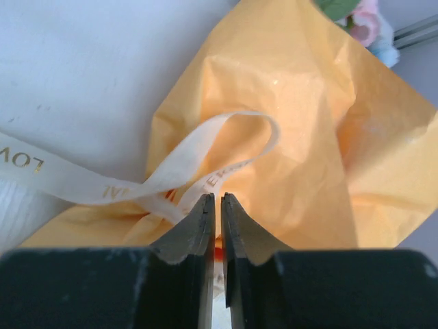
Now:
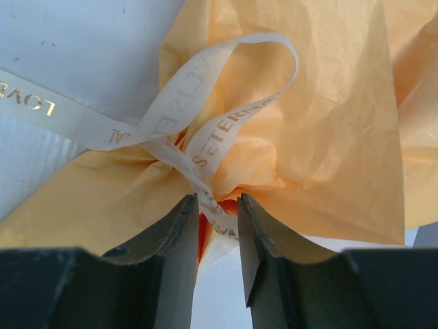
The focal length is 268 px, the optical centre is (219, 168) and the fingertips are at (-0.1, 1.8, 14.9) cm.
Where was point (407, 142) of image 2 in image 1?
[353, 192]
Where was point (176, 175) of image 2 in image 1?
[165, 226]
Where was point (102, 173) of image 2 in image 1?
[91, 226]
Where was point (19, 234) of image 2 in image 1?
out of view
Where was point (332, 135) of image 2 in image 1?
[296, 189]
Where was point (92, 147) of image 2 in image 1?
[82, 201]
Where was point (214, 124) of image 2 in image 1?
[204, 180]
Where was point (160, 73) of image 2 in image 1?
[153, 139]
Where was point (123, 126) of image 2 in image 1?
[117, 182]
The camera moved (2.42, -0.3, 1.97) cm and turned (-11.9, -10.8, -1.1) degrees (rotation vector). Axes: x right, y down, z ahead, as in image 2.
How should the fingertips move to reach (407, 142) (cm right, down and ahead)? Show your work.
Match in image 1: (353, 192)
Lens distortion: small, but the parallax is too slight for a reliable depth
Estimated depth: about 16.9 cm
Right of the camera: about 12.0 cm
Down from the camera: about -1.6 cm
Offset = (right, down, depth) - fingertips = (12.0, -1.6, 16.9) - (-0.1, 1.8, 14.9) = (12.1, -3.4, 2.0) cm
Is that point where the fingertips would close? no
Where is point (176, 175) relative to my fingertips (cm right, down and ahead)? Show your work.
Match in image 1: (165, 226)
Lens distortion: small
Corrected for the turn = (165, 226) rotated by (11.9, 10.8, 1.1) degrees = (216, 168)
Disparity in x = 216 - 176 = 40 px
Pixels from centre = 216 - 219 = -3 px
Depth = (focal length * move right - pixels from centre * move ahead) / disparity = (268 * 2.42 - (-3) * 1.97) / 40 = (648.56 - (-5.91)) / 40 = 654.47 / 40 = 16.4 cm
Right of the camera = (x - centre x) * depth / focal length = (176 - 219) * 16.4 / 268 = -2.6 cm
Down from the camera = (y - centre y) * depth / focal length = (175 - 168) * 16.4 / 268 = 0.4 cm
Offset = (right, down, depth) - fingertips = (-2.6, 0.4, 16.4) - (-0.1, 1.8, 14.9) = (-2.5, -1.4, 1.5) cm
Is that point where the fingertips would close? no
